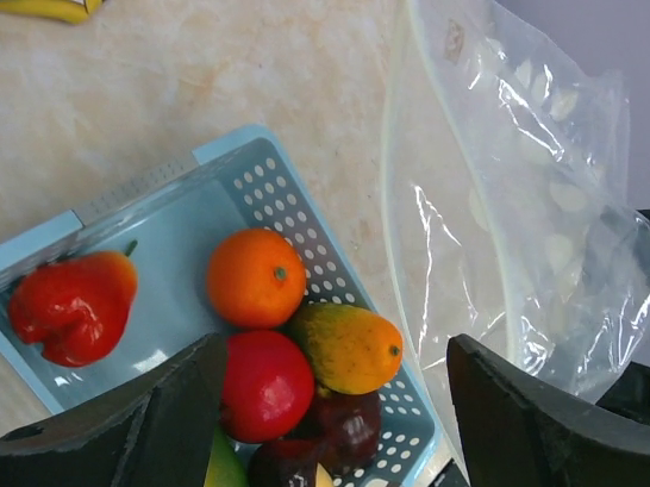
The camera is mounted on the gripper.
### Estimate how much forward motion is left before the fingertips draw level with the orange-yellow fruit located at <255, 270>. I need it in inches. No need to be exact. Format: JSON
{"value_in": 6}

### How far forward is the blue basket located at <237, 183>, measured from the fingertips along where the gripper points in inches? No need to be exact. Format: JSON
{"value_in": 9}

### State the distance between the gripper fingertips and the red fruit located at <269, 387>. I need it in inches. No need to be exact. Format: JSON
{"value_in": 7}

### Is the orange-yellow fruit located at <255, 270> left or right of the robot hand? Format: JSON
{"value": "left"}

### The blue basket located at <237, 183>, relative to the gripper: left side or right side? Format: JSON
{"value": "left"}

